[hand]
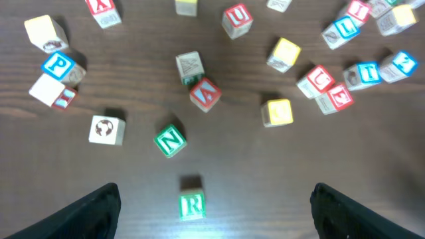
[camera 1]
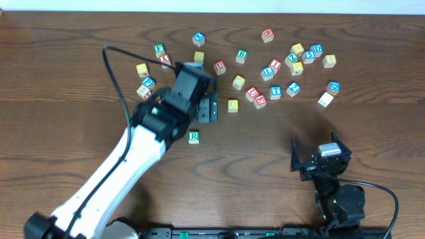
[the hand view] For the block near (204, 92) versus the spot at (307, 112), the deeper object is the spot at (307, 112).
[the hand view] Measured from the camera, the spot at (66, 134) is 28 centimetres away.
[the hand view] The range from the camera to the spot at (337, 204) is 7 centimetres.
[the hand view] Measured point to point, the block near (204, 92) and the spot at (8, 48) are 27 centimetres apart.
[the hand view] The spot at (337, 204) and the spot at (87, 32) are 35 centimetres apart.
